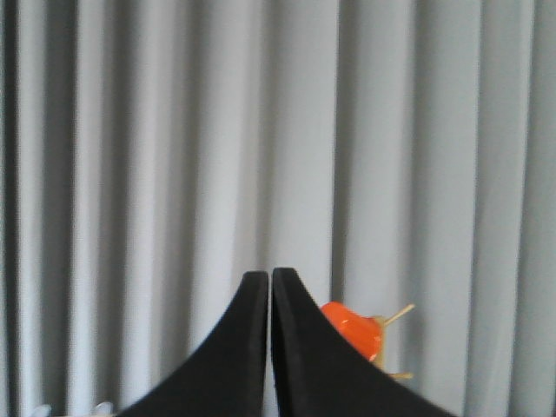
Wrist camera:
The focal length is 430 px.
Query: how far is it the spot at (320, 278) to the spot at (16, 194)
A. 101cm
B. 47cm
C. 10cm
D. 22cm
Result: B. 47cm
Query: how far is it the spot at (190, 230) to the spot at (527, 24)
A. 65cm
B. 222cm
C. 410cm
D. 120cm
Result: A. 65cm
Query: how far is it the spot at (3, 361) to the spot at (61, 57)
A. 20cm
B. 44cm
C. 96cm
D. 9cm
Result: B. 44cm
Query: Tell me the distance between the camera and the spot at (61, 57).
A. 102cm
B. 63cm
C. 165cm
Result: B. 63cm
Query: what is distance of the spot at (16, 194) to the camera
A. 61cm
B. 28cm
Result: A. 61cm
Query: Depth reading at the spot at (190, 230)?
A. 68cm
B. 39cm
Result: A. 68cm
Query: Is the spot at (527, 24) farther from the camera than the spot at (3, 361), or is it the other way around?
A. the spot at (527, 24)
B. the spot at (3, 361)
Result: A. the spot at (527, 24)
Query: Could you estimate how far the spot at (182, 378) is from the camera?
A. 4cm
B. 7cm
C. 2cm
D. 3cm
Result: B. 7cm
